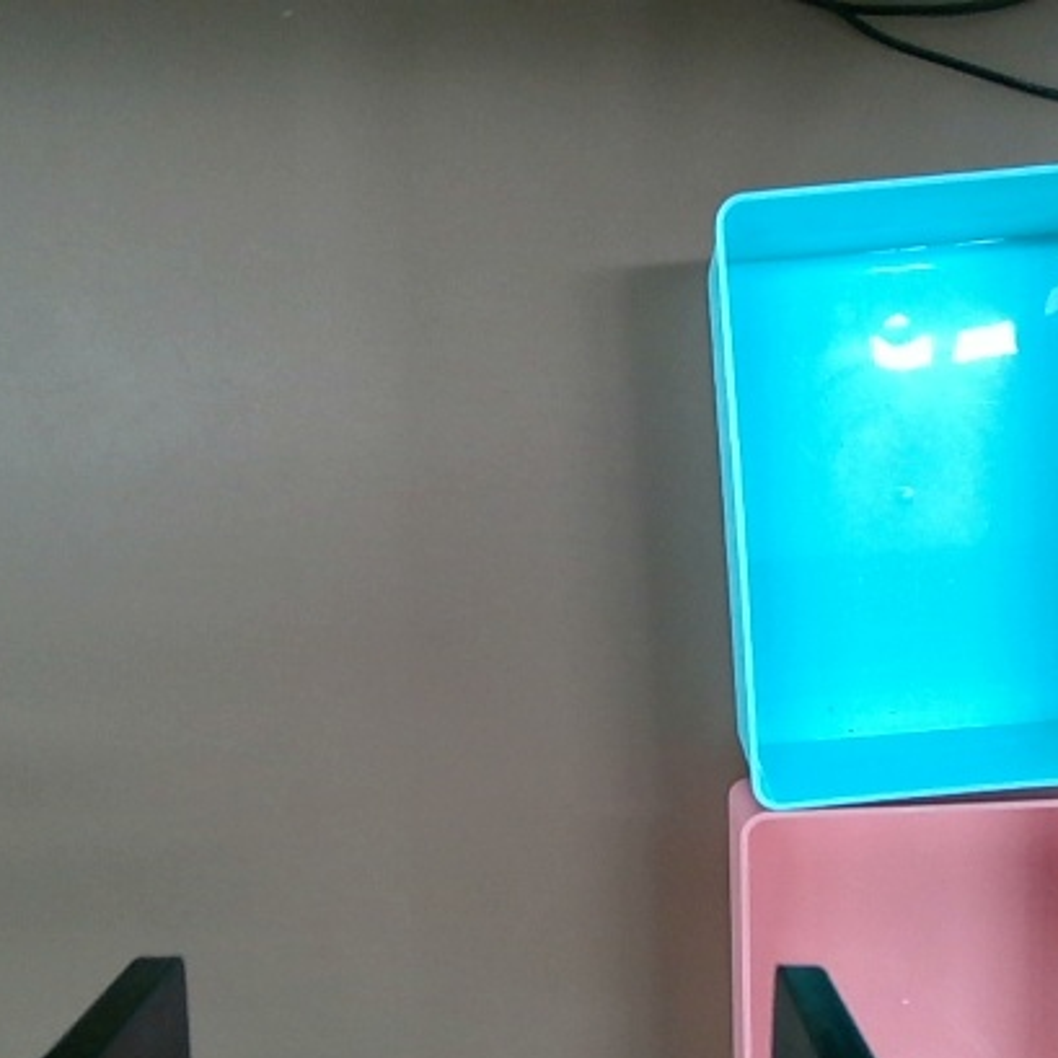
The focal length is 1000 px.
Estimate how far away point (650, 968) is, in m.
0.650
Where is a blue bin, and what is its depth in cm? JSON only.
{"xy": [958, 355], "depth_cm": 60.3}
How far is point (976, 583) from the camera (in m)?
0.618
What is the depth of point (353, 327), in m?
0.607
